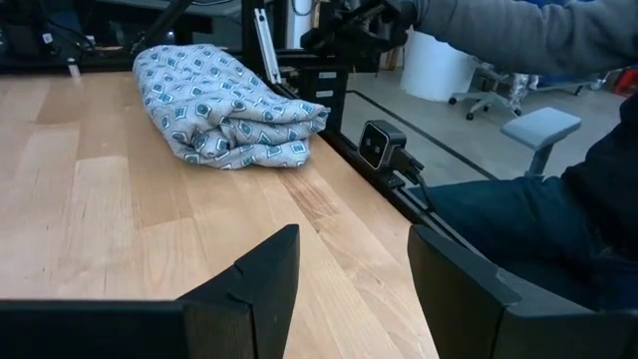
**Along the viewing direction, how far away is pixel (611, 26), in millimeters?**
426

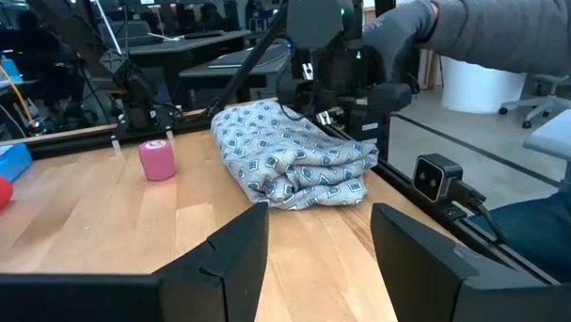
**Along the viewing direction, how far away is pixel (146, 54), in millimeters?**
966

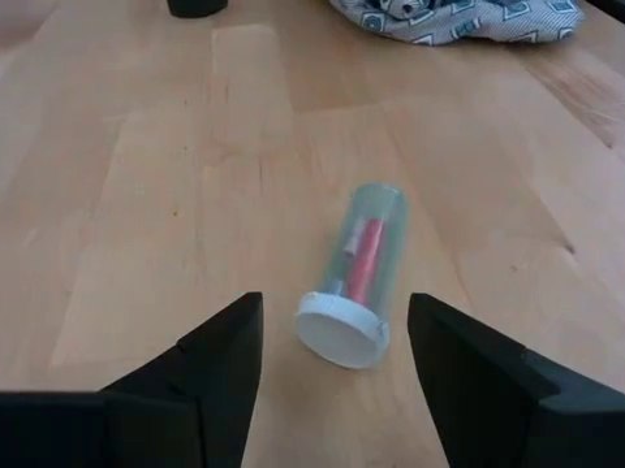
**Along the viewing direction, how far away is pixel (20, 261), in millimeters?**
160

